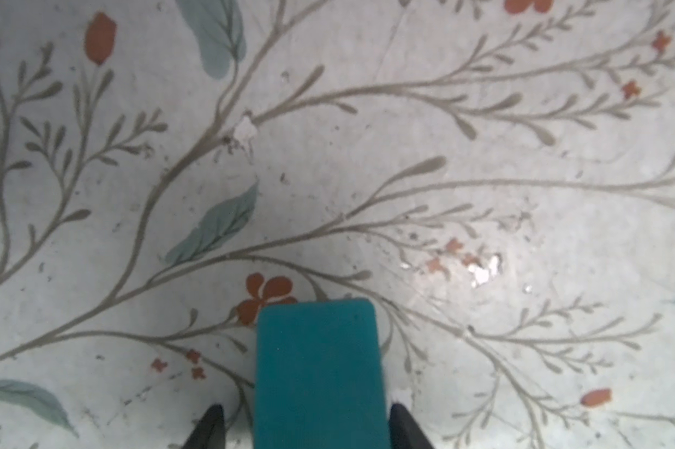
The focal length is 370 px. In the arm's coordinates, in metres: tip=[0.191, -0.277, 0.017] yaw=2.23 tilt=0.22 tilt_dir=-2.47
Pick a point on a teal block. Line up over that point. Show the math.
Teal block: at (320, 419)
Where the gripper would land: (301, 430)
Offset right in the image ≈ 0.004 m
Offset up in the image ≈ 0.015 m
Image right, in the arm's axes = (cos(yaw), sin(yaw)) = (cos(2.23), sin(2.23)) = (-0.612, 0.790)
Image up, in the arm's axes = (-sin(yaw), cos(yaw)) = (-0.790, -0.612)
Move = offset right × image right + offset up × image up = 0.004 × (-0.612, 0.790) + 0.015 × (-0.790, -0.612) = (-0.014, -0.006) m
New position = tip + move = (0.191, -0.277) + (-0.014, -0.006) = (0.177, -0.283) m
Length of the move = √((-0.014)² + (-0.006)²) = 0.015 m
Lined up to begin with (within 0.02 m)? 0.015 < 0.02, so yes
